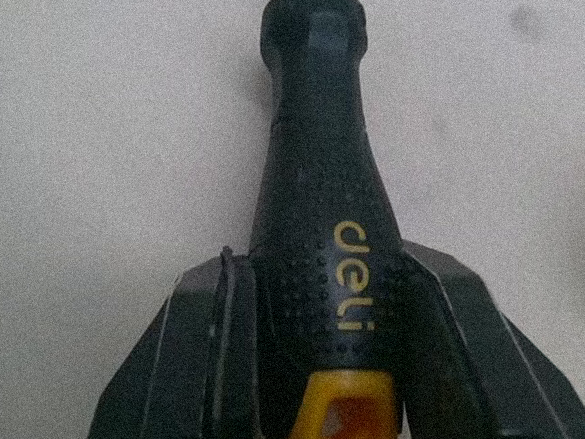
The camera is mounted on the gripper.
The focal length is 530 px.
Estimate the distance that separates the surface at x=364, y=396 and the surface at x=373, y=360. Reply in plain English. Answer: The segment joining the surface at x=364, y=396 and the surface at x=373, y=360 has a length of 5 mm.
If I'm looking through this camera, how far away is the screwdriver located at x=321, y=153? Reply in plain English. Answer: Along the camera's viewing axis, the screwdriver located at x=321, y=153 is 88 mm out.
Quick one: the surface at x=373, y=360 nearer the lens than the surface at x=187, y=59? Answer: Yes.
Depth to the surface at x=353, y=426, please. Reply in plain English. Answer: The range from the camera to the surface at x=353, y=426 is 78 mm.
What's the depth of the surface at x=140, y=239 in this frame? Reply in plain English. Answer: From the lens, the surface at x=140, y=239 is about 102 mm away.
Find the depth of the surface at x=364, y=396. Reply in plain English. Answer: Seen from the camera, the surface at x=364, y=396 lies at a depth of 76 mm.
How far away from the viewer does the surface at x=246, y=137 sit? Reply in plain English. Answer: By my estimate, the surface at x=246, y=137 is 110 mm from the camera.
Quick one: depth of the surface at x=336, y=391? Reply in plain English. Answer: The camera sees the surface at x=336, y=391 at a depth of 75 mm.
